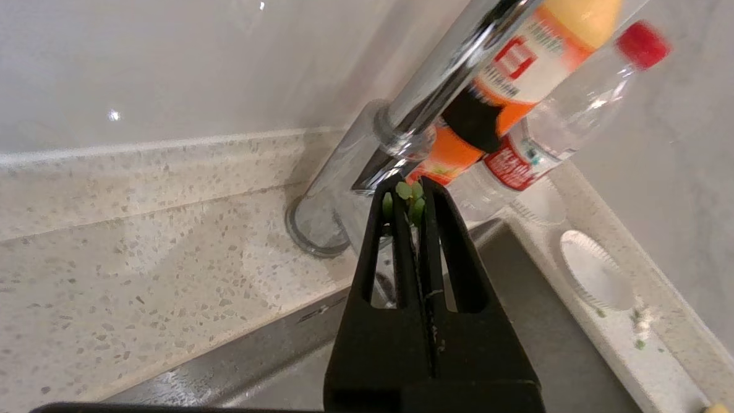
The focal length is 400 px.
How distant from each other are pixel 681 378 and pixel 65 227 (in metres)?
0.585

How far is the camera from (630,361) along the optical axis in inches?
15.83

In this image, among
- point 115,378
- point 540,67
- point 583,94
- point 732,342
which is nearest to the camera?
point 115,378

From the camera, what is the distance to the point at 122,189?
22.1 cm

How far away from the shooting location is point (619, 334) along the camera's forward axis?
0.420 m

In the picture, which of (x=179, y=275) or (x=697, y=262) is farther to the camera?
(x=697, y=262)

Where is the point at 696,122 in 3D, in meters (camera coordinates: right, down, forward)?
(0.349, -0.089, 0.407)

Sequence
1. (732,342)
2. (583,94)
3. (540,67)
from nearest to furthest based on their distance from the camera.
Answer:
(540,67)
(583,94)
(732,342)

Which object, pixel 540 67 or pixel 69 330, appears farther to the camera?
pixel 540 67

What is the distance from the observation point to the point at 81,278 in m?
0.196

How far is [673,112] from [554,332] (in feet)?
0.899

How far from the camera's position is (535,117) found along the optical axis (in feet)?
1.043

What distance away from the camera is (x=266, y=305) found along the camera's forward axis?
0.236 metres

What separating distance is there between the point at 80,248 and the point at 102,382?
0.226 ft

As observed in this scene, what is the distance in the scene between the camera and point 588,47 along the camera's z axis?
229 mm

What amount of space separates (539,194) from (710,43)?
8.71 inches

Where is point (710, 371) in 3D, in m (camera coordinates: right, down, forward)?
(0.383, 0.184, 0.428)

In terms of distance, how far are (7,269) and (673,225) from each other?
0.577 meters

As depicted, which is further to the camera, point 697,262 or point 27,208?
point 697,262

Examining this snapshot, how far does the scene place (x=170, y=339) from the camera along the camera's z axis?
0.202 metres

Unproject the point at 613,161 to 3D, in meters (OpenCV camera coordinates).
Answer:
(0.300, -0.055, 0.471)

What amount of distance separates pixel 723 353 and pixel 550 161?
1.086 feet

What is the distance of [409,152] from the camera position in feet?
0.692
